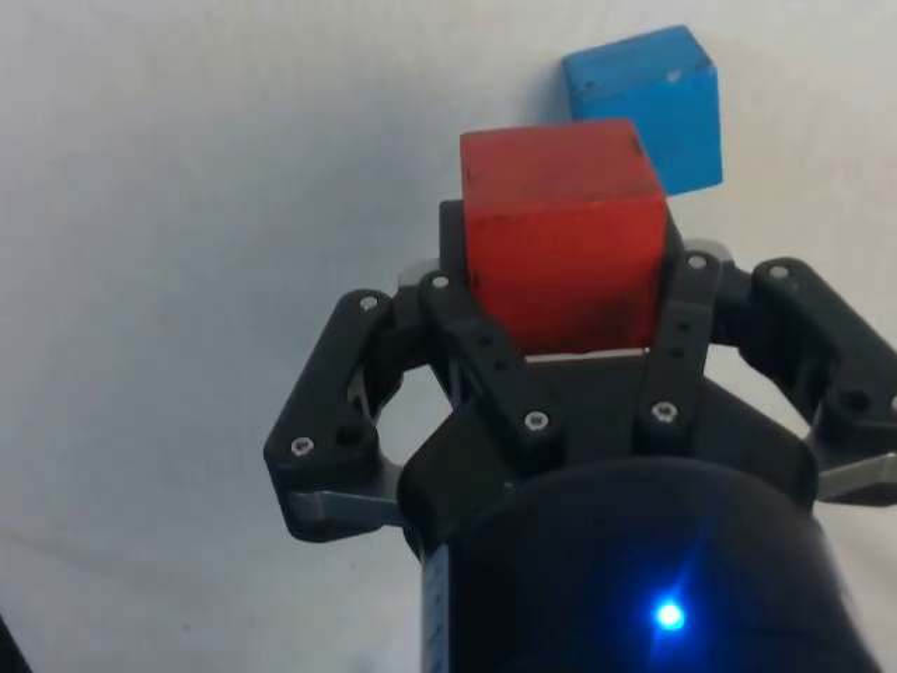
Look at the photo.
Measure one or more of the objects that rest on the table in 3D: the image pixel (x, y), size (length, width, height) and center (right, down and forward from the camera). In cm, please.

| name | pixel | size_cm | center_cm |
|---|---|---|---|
| blue cube | [665, 82] | [5.1, 5.0, 4.9] | [7.7, -8.9, 34.7] |

